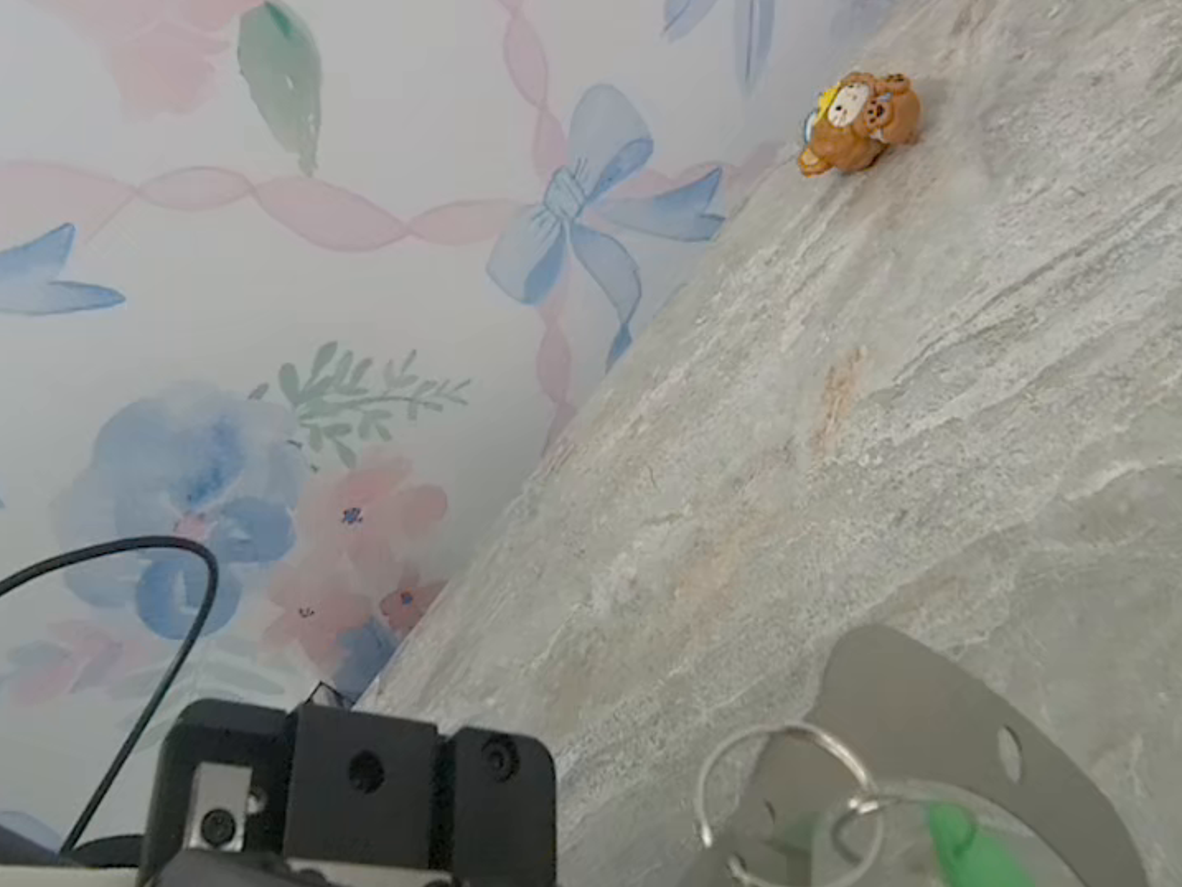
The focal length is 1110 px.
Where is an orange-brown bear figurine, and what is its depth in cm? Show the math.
Position in the image: (869, 109)
Endpoints: (799, 154), (913, 92)
Size in pixels = √((913 − 799)² + (154 − 92)²) = 130 px
True size ≈ 6.9 cm
Depth = focal length × true size / size in pixels = 1110 × 6.9 / 130 = 58.9 cm
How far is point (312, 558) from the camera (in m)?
0.73
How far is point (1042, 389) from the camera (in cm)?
44.6
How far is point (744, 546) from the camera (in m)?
0.52
